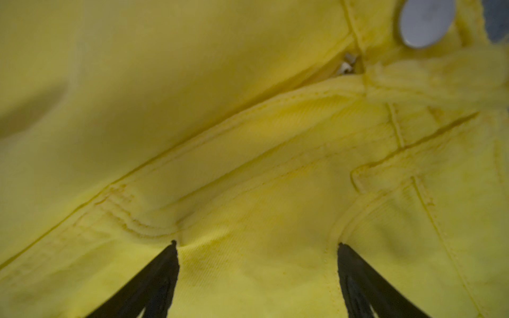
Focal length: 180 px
- How much left-right adjustment before the fingers are lined up with the yellow cloth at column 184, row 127?
- left 1.5 inches
- Range to the yellow cloth?
- 3.7 inches
- Compute the up-down displacement of the yellow cloth from the gripper's pointing axis in the tool frame.
- up 2.3 inches
